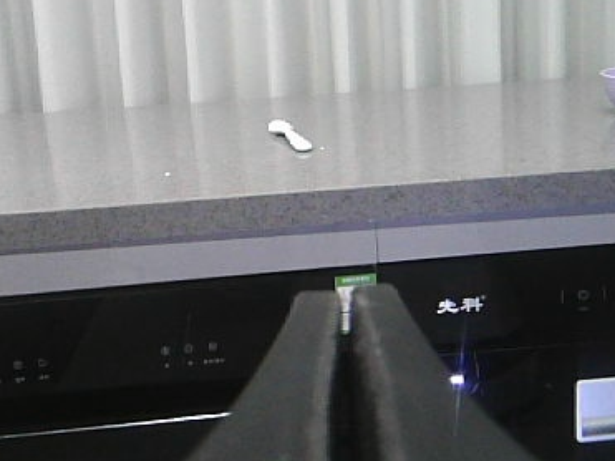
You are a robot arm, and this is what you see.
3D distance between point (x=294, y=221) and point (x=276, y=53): 64.3 centimeters
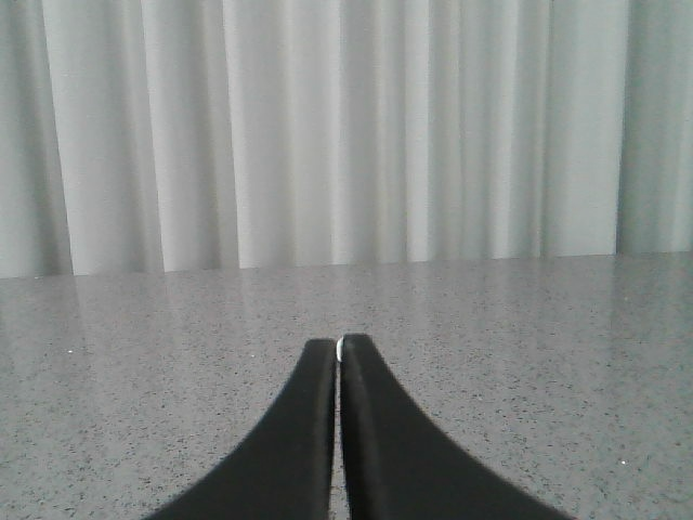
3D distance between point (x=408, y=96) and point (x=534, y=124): 19.1 centimeters
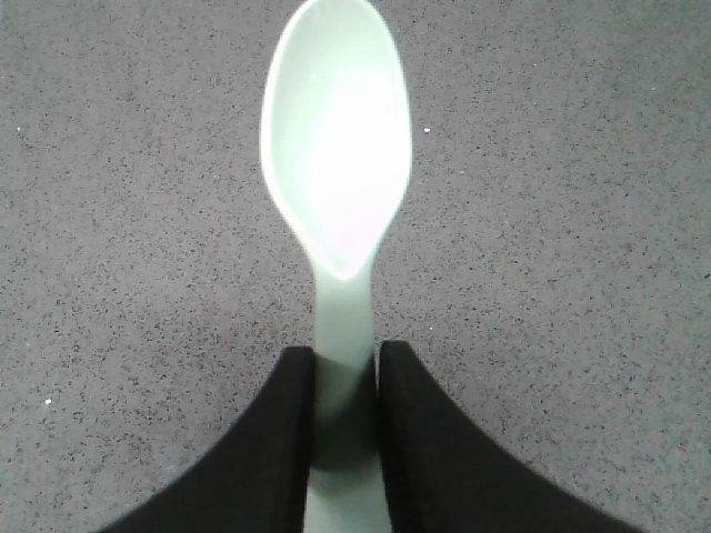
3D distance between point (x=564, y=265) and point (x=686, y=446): 15.3 centimeters
